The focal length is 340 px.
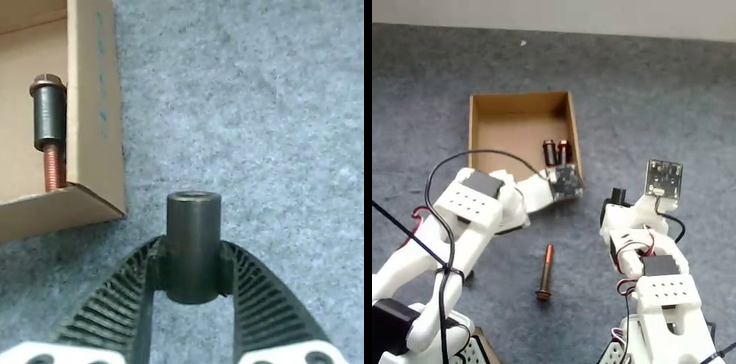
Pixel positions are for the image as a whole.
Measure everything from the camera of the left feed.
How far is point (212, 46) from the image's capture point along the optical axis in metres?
0.207

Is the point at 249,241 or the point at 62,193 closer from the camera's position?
the point at 62,193

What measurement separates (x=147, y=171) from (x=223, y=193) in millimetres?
44

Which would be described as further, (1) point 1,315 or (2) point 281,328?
(1) point 1,315

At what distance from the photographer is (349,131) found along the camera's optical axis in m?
0.167

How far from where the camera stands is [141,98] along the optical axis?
8.14 inches

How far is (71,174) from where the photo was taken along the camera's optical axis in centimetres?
13.8

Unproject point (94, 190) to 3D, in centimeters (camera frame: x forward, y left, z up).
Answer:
(15.0, 3.7, -0.4)

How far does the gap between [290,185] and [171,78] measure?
0.097 meters

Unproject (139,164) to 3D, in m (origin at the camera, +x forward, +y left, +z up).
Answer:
(0.191, 0.023, 0.010)

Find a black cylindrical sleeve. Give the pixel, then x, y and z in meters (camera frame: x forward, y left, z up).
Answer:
(193,246), at (0.109, -0.004, -0.020)

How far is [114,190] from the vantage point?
0.171 m

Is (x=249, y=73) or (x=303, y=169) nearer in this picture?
(x=303, y=169)

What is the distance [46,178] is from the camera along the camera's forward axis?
0.190 metres

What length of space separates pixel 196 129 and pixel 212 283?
100 mm

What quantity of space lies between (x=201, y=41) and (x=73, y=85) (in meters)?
0.093

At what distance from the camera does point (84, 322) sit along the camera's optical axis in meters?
0.085

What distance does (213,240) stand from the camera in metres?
0.110
